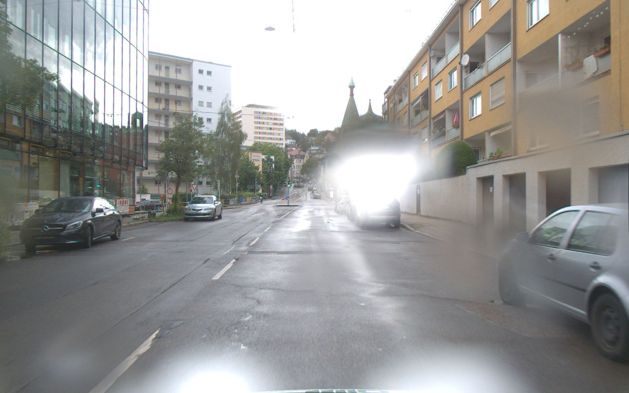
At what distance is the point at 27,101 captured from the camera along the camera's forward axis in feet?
39.0

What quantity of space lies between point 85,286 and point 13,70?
5.42 meters

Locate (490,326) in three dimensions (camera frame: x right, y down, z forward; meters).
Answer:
(2.11, 1.57, 6.55)

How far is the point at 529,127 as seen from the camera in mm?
25672

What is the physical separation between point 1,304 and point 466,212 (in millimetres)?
20784

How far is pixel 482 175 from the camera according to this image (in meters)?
22.9

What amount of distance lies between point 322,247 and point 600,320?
10.4 metres

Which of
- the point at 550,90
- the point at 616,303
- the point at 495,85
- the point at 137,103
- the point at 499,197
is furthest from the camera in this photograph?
the point at 137,103

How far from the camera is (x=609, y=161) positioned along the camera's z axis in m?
13.4

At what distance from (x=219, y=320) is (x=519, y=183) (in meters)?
15.6

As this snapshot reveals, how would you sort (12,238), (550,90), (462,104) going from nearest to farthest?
1. (12,238)
2. (550,90)
3. (462,104)

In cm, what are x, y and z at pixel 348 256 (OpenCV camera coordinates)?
(72, 151, 1318)

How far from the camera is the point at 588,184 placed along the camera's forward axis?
14367mm

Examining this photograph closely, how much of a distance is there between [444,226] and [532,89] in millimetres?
7899

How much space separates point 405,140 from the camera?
5920 cm

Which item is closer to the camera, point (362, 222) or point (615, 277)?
point (615, 277)

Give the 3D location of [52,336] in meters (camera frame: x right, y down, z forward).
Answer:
(-3.07, 1.57, 6.07)

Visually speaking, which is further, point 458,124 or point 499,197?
point 458,124

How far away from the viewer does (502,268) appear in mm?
7954

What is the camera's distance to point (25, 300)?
27.7ft

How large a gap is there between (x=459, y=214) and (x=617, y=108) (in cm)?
948

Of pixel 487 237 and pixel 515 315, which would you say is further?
pixel 487 237

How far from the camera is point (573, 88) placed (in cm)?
2181
